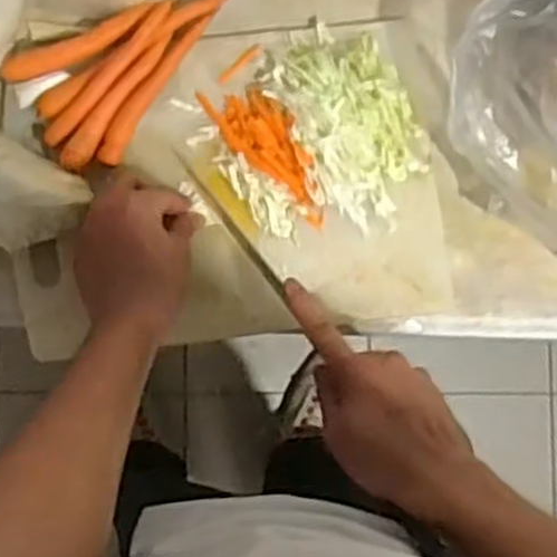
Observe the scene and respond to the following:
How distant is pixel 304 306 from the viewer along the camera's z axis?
608mm

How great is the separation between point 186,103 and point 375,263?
19.6 cm

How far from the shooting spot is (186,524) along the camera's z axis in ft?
1.858

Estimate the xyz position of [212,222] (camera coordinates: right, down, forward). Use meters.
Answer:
(-0.051, -0.044, 0.669)

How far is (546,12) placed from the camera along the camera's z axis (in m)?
0.640

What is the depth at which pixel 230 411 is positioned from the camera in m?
1.390

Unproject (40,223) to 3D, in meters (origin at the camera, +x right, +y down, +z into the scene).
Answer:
(-0.171, -0.039, 0.609)

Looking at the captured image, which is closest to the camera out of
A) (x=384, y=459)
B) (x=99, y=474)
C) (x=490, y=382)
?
(x=99, y=474)

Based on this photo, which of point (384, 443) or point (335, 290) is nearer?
point (384, 443)

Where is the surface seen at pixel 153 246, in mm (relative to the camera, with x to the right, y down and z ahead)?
(-86, -22, 588)

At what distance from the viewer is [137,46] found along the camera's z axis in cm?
64.8

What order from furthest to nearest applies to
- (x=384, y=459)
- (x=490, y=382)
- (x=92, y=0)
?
(x=490, y=382) > (x=92, y=0) > (x=384, y=459)

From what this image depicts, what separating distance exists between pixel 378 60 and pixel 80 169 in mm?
251

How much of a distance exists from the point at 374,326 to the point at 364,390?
0.120 metres

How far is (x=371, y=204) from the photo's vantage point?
0.686m

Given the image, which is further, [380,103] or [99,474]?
[380,103]

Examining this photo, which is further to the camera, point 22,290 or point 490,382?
point 490,382

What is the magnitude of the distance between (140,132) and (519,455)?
97.4 centimetres

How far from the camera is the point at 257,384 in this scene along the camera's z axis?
1.382 metres

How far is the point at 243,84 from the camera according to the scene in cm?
68.1

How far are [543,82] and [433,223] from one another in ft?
0.442

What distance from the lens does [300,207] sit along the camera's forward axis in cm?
67.7

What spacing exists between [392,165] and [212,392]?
2.561 ft
